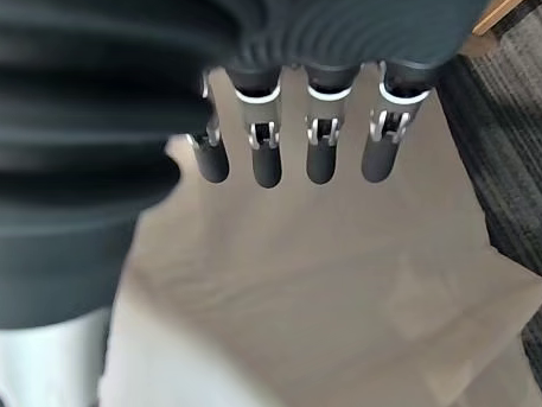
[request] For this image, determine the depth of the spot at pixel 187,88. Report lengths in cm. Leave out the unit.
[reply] 6.7
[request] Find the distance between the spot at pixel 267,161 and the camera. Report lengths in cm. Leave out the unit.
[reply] 17.8
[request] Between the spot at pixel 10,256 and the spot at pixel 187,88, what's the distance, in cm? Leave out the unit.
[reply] 4.0
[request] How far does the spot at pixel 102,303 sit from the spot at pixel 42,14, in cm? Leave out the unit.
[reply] 5.2
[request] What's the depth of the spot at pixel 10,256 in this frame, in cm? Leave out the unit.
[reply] 6.0
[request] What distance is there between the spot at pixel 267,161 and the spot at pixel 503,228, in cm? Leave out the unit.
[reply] 71.4
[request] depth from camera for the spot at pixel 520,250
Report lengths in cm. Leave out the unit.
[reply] 70.5
